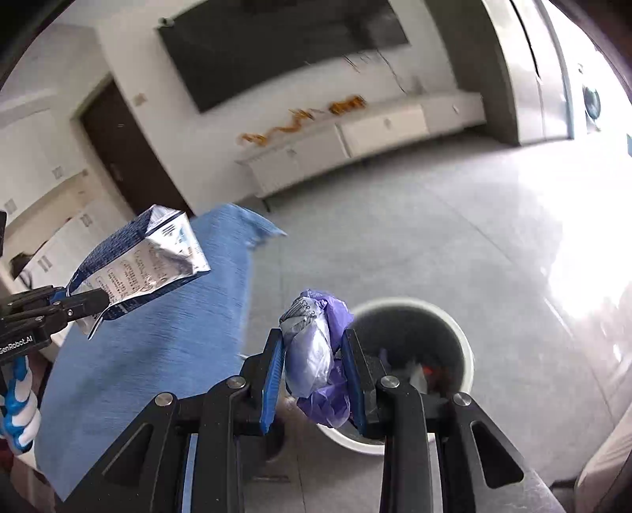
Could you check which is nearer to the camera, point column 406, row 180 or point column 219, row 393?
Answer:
point column 219, row 393
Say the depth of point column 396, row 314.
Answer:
39.9cm
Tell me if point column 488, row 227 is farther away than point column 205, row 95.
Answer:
no
